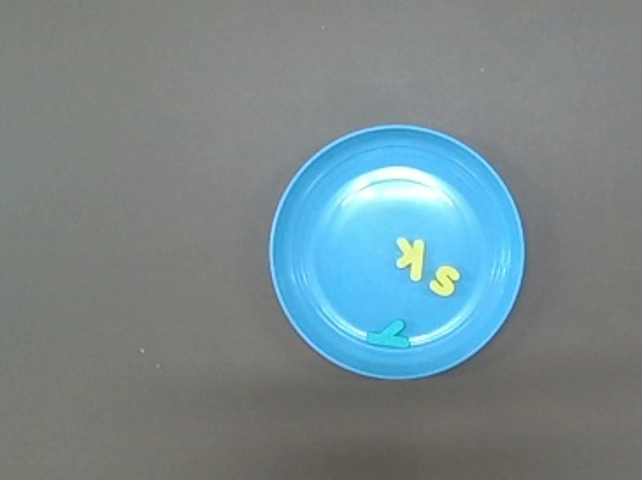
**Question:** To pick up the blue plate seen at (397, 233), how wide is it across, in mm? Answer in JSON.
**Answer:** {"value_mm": 196}

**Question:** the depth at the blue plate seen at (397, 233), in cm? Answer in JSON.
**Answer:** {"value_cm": 54.2}

